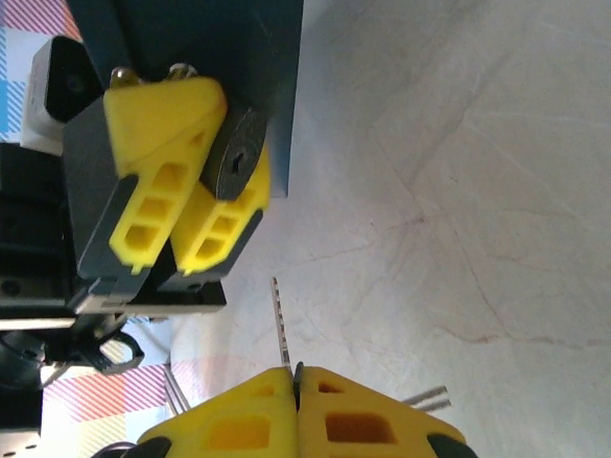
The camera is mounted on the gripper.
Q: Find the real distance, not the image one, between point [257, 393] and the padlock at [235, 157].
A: 7.4 centimeters
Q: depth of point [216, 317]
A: 46.1 centimeters
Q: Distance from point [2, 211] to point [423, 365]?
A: 17.4 centimeters
